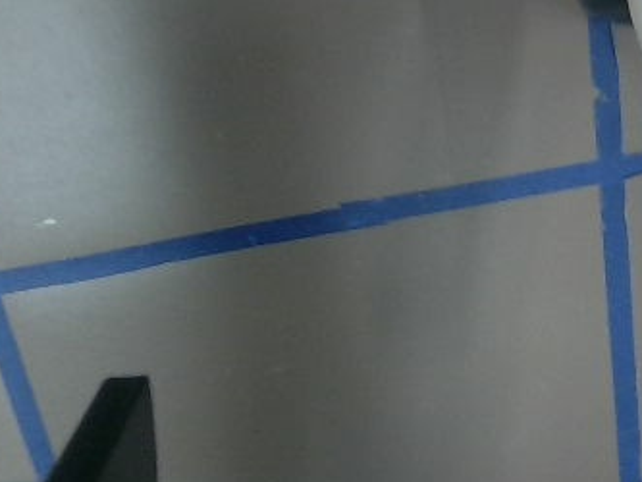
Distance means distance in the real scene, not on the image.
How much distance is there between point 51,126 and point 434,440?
19.8 cm

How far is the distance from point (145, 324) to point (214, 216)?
53mm

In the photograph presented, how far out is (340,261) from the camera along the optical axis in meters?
0.34

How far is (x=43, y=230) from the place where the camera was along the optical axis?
0.34m

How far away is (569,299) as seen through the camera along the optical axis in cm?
35.4

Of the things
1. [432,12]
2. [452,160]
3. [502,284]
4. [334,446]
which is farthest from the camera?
[334,446]

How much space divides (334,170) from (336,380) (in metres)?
0.09

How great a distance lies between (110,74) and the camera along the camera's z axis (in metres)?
0.31

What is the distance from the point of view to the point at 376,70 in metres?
0.32

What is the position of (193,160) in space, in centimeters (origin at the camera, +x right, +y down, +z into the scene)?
(-4.6, -2.9, 32.7)

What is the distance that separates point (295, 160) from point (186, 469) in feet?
0.47

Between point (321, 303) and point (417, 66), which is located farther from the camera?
point (321, 303)

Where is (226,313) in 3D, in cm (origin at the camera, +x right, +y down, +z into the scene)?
(-3.6, 2.8, 35.3)

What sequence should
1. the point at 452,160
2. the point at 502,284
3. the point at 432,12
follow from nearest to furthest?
1. the point at 432,12
2. the point at 452,160
3. the point at 502,284

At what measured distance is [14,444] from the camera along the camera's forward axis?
14.74 inches

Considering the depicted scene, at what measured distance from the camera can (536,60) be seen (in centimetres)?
31.5

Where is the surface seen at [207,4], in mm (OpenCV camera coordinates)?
(-39, -80, 304)

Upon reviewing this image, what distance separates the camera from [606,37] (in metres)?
0.31

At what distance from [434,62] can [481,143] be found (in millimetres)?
35

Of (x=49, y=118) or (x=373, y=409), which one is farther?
(x=373, y=409)

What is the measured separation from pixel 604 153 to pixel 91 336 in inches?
8.15

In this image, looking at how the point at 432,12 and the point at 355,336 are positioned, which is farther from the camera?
the point at 355,336

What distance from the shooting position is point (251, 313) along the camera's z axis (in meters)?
0.35
